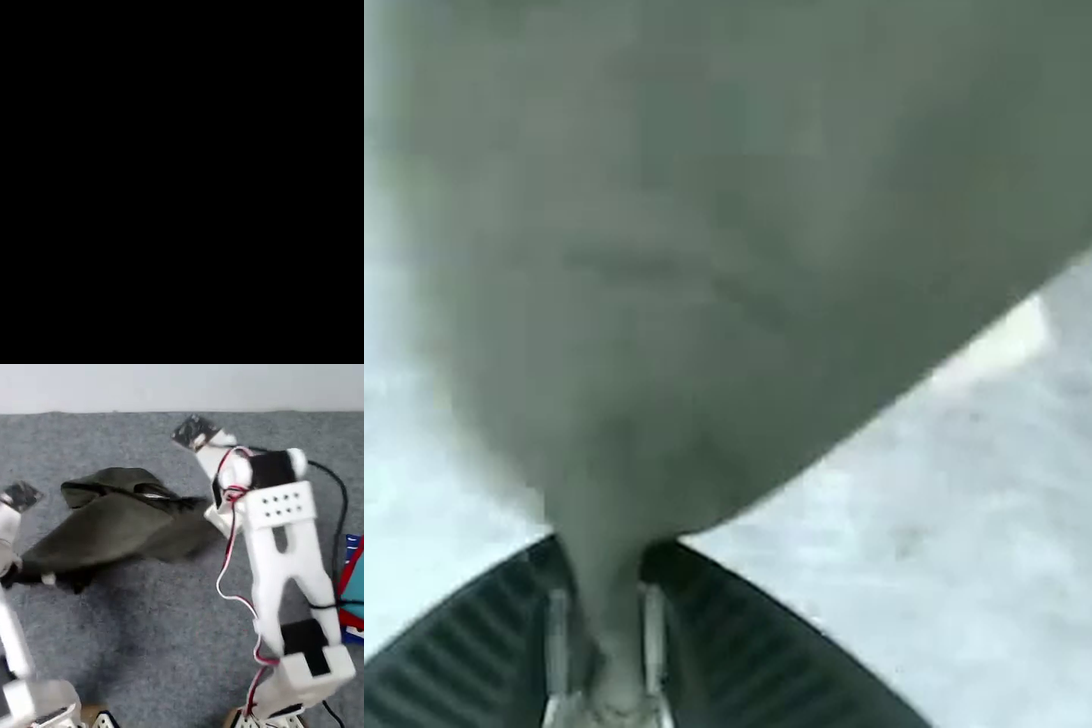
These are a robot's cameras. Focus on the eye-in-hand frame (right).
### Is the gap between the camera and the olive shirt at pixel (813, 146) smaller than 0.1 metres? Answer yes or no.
No

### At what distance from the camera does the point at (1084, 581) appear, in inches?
Its depth is about 8.1 inches.

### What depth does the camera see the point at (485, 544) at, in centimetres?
Close to 20.7 centimetres.

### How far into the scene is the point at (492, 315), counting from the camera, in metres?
0.184 metres, roughly.

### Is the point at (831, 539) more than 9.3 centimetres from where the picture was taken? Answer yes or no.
Yes

